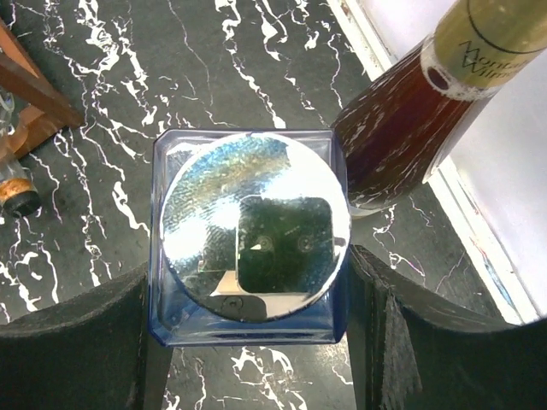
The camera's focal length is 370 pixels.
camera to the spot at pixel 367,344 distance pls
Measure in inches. Depth: 4.2 in.
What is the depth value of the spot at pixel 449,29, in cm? I'd estimate 10.9 cm.
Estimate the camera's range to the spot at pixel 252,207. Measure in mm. The spot at pixel 252,207 sits about 99 mm away.
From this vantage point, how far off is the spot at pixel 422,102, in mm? Roughly 140 mm.
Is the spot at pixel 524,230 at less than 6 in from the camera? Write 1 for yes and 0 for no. 0
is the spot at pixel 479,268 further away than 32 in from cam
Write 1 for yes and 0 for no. 0
